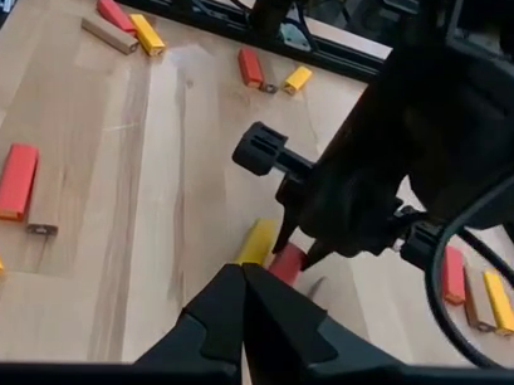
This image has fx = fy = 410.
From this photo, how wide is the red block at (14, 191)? 2.4 cm.
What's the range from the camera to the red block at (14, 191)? 33.6 cm.
